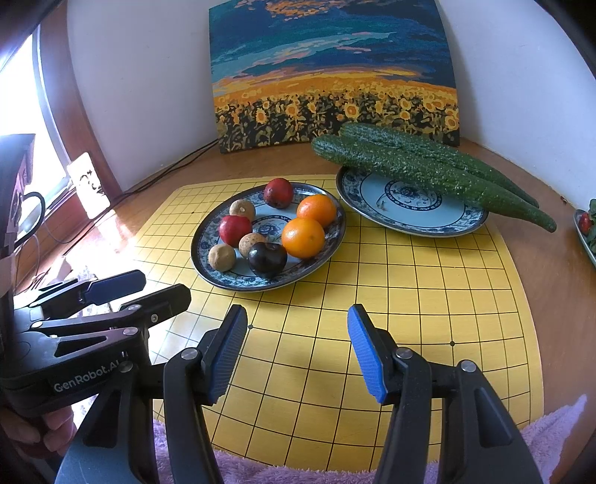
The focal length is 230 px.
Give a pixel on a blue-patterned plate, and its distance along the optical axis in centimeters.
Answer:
[199,259], 19.4 centimeters

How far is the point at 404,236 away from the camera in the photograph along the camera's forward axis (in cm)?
19.1

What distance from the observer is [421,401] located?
50 millimetres

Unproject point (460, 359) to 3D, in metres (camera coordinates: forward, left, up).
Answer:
(0.109, -0.105, -0.070)

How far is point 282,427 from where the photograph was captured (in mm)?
103

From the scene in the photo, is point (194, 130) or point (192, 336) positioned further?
point (194, 130)

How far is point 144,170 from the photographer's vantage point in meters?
0.458

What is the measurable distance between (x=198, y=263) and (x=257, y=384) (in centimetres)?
11.5

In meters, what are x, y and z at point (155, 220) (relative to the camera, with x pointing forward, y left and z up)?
(0.289, 0.211, 0.044)

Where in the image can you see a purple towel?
[551,421]

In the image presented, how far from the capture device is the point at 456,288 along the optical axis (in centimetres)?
14.5

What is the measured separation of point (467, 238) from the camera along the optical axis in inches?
6.90

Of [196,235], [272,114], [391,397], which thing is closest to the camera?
[391,397]

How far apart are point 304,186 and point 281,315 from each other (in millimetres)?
145

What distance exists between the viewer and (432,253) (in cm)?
17.3

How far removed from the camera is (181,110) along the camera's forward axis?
0.415 meters

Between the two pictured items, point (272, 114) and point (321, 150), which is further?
point (272, 114)

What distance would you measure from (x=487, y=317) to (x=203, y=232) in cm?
26.7

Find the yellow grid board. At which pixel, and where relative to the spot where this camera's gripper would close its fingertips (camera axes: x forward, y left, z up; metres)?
(428, 298), offset (0.016, -0.094, 0.002)

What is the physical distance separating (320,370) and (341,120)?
395 mm

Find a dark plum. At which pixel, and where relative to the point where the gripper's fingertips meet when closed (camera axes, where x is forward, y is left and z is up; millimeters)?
(267,259), offset (31, 23, 30)
